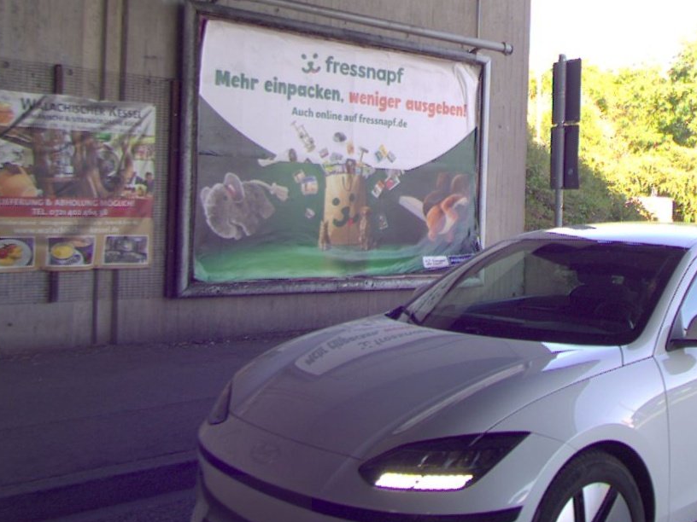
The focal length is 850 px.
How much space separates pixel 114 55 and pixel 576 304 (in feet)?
16.5

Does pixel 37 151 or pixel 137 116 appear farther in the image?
pixel 137 116

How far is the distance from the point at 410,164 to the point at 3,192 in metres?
4.23

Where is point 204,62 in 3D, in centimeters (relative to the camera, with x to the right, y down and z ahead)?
(-137, -184, 826)

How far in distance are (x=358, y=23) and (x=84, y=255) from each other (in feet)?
12.3

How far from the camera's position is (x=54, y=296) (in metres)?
7.76

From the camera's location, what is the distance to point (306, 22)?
8806 mm

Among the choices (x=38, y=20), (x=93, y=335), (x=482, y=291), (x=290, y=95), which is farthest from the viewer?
(x=290, y=95)

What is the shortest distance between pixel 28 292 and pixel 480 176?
5182 mm

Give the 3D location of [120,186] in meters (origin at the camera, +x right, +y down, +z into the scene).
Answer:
(-2.06, -0.67, 7.99)

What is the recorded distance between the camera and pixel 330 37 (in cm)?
894

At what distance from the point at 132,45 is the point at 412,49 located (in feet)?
10.3

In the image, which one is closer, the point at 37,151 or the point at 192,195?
the point at 37,151

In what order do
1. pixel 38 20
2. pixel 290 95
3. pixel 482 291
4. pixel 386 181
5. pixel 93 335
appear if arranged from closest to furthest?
1. pixel 482 291
2. pixel 38 20
3. pixel 93 335
4. pixel 290 95
5. pixel 386 181

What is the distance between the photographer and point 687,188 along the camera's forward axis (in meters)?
44.8

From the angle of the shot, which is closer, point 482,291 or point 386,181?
point 482,291

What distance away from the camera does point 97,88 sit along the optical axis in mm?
7868

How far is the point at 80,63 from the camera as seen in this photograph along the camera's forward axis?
775 cm

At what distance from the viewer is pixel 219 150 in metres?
8.37

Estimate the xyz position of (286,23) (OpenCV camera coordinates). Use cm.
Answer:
(-62, -235, 869)

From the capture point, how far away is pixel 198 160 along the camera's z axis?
824cm

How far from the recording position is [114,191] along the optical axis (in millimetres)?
7949

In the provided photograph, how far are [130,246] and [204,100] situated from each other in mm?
1489
